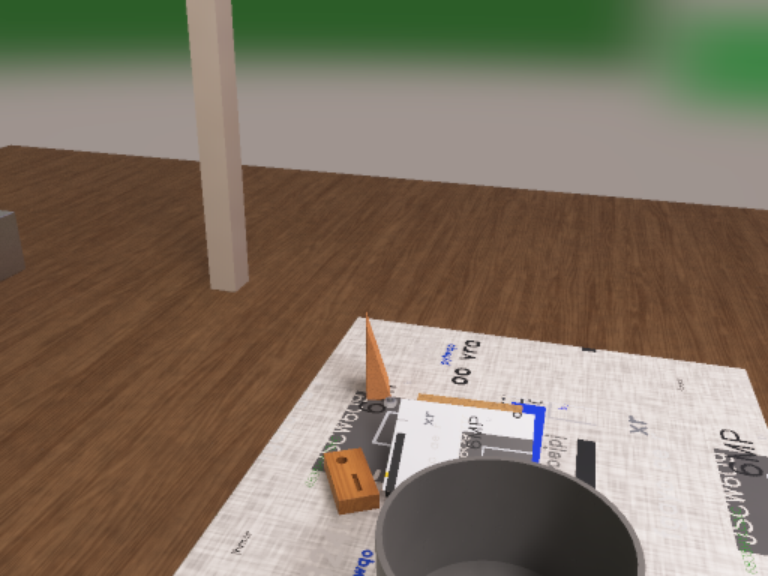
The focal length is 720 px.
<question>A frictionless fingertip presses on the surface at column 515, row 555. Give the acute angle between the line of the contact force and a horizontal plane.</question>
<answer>Roughly 10°.</answer>
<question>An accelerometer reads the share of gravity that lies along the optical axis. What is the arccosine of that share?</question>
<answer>Roughly 67°.</answer>
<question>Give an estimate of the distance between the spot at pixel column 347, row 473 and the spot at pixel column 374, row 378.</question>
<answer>Roughly 6.3 inches.</answer>
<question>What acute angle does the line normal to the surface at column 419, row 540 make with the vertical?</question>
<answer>Roughly 83°.</answer>
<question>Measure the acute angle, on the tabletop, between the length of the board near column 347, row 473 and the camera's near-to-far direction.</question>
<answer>Roughly 15°.</answer>
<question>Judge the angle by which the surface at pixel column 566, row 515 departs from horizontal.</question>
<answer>Roughly 86°.</answer>
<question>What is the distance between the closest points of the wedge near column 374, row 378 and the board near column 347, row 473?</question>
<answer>Roughly 4.6 inches.</answer>
